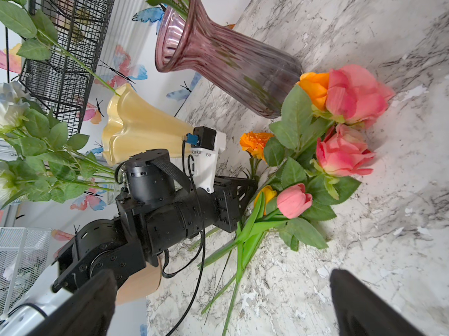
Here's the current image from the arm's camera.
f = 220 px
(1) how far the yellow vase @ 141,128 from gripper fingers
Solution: It's 33.7 cm.
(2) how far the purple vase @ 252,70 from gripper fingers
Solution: It's 27.9 cm.
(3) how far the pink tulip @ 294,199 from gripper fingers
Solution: It's 21.3 cm.
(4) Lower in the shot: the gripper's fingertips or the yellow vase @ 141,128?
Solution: In the shot, the gripper's fingertips appear lower than the yellow vase @ 141,128.
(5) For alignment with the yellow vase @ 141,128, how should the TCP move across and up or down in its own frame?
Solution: In the gripper's own frame, pointing the fingers straight at the yellow vase @ 141,128 calls for a shift of 13.6 cm left and 4.3 cm down.
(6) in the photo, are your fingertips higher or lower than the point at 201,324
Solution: The fingertips are higher in the photo.
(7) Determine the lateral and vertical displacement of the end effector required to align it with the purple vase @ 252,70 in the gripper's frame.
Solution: It's 4.6 cm right and 5.0 cm up in the gripper's frame.
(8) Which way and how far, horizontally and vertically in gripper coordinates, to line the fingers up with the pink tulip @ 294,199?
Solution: The sideways and vertical offset from the gripper's axis to the pink tulip @ 294,199 is 9.6 cm right and 8.3 cm down.
